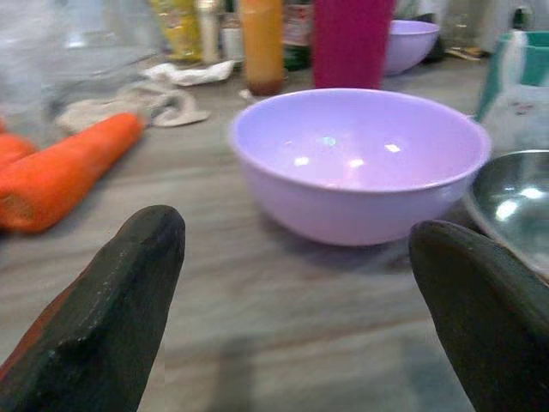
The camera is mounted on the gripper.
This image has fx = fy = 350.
> Do you know how wide the lilac bowl near (347, 166) is? (in mm) No need to be exact. Reply in plain English.
110 millimetres wide.
> So how far away from us is the lilac bowl near (347, 166) in this picture? (in mm) No need to be exact. Reply in plain English.
Somewhere near 246 millimetres.
